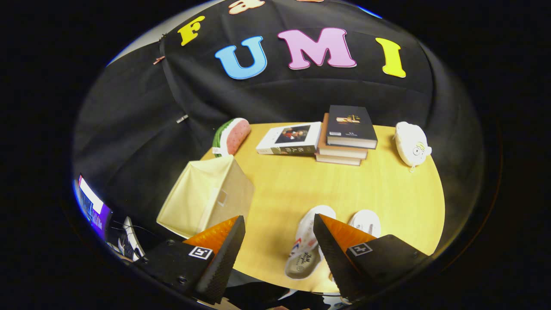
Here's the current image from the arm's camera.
Prompt: Work out how far the table at [379, 193] is from the camera's viewpoint. In mm, please. Format: JSON
Response: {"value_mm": 333}

Prompt: How far from the camera would you say the spot at [285, 242] is, in mm? Format: JSON
Response: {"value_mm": 312}

Prompt: Distance of the watermelon cushion at [232, 137] from the lens, in mm? Format: JSON
Response: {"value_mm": 658}

Prompt: Camera distance of the beige storage box at [206, 196], in mm? Format: JSON
Response: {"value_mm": 470}

Prompt: Tell me how far it is between the spot at [191, 209] and the beige storage box at [206, 196]. In mm, please. Format: JSON
Response: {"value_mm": 88}

Prompt: Length of the straight line joining the table at [379, 193] and the watermelon cushion at [232, 137], in mm? Format: JSON
Response: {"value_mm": 665}

Prompt: Is the spot at [217, 255] less than 30 millimetres from the camera? Format: JSON
Response: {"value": false}

